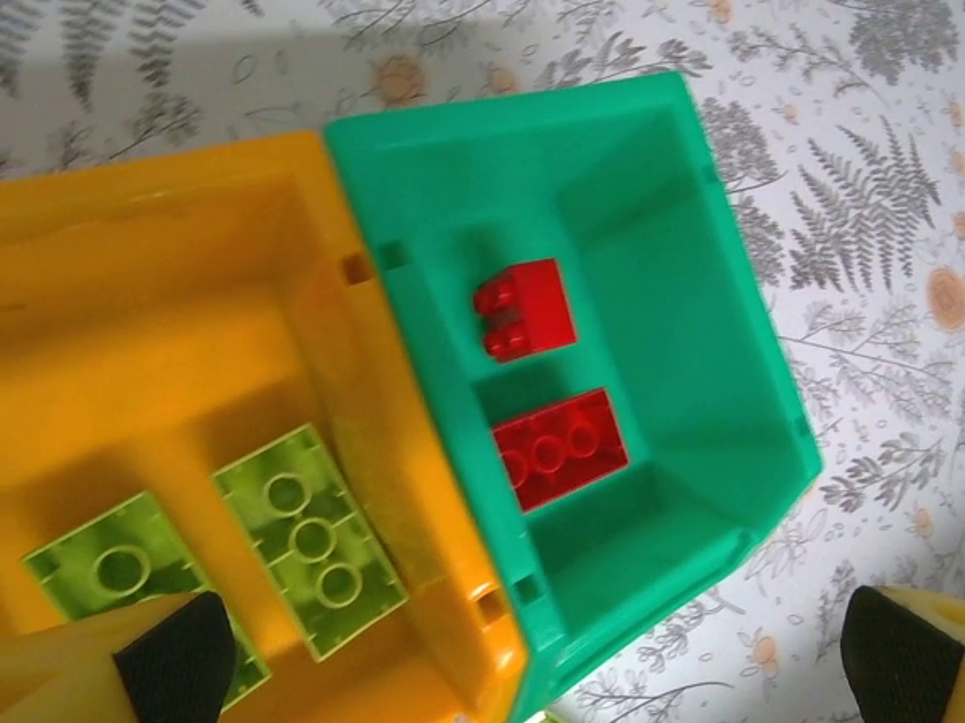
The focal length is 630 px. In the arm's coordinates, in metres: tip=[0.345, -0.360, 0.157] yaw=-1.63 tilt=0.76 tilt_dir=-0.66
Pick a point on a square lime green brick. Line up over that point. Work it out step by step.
Square lime green brick: pixel (329, 566)
Spot straight below the gripper: (361, 553)
Error right in the picture ≈ -0.009 m
Error up in the picture ≈ -0.004 m
Picture right, in the arm's axes = (cos(yaw), sin(yaw)) = (cos(-1.63), sin(-1.63)) = (-0.059, -0.998)
Picture up, in the arm's axes = (-sin(yaw), cos(yaw)) = (0.998, -0.059)
Move = error right × picture right + error up × picture up = -0.009 × (-0.059, -0.998) + (-0.004) × (0.998, -0.059) = (-0.003, 0.009) m
Target = tip + move = (0.345, -0.360) + (-0.003, 0.009) = (0.342, -0.351) m
Length of the move = √((-0.003)² + 0.009²) = 0.009 m
Lined up to begin with (within 0.02 m)? 0.009 < 0.02, so yes
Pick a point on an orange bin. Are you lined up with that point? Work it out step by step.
Orange bin: pixel (196, 314)
Spot straight below the gripper: (361, 553)
Error right in the picture ≈ -0.050 m
Error up in the picture ≈ 0.076 m
Picture right, in the arm's axes = (cos(yaw), sin(yaw)) = (cos(-1.63), sin(-1.63)) = (-0.059, -0.998)
Picture up, in the arm's axes = (-sin(yaw), cos(yaw)) = (0.998, -0.059)
Move = error right × picture right + error up × picture up = -0.050 × (-0.059, -0.998) + 0.076 × (0.998, -0.059) = (0.079, 0.045) m
Target = tip + move = (0.345, -0.360) + (0.079, 0.045) = (0.424, -0.315) m
Length of the move = √(0.079² + 0.045²) = 0.091 m
Lined up (within 0.02 m)? 0.091 ≥ 0.02, so no
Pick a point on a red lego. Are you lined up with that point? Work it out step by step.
Red lego: pixel (562, 445)
Spot straight below the gripper: (361, 553)
Error right in the picture ≈ 0.072 m
Error up in the picture ≈ 0.034 m
Picture right, in the arm's axes = (cos(yaw), sin(yaw)) = (cos(-1.63), sin(-1.63)) = (-0.059, -0.998)
Picture up, in the arm's axes = (-sin(yaw), cos(yaw)) = (0.998, -0.059)
Move = error right × picture right + error up × picture up = 0.072 × (-0.059, -0.998) + 0.034 × (0.998, -0.059) = (0.030, -0.074) m
Target = tip + move = (0.345, -0.360) + (0.030, -0.074) = (0.375, -0.434) m
Length of the move = √(0.030² + (-0.074)²) = 0.080 m
Lined up (within 0.02 m)? 0.080 ≥ 0.02, so no
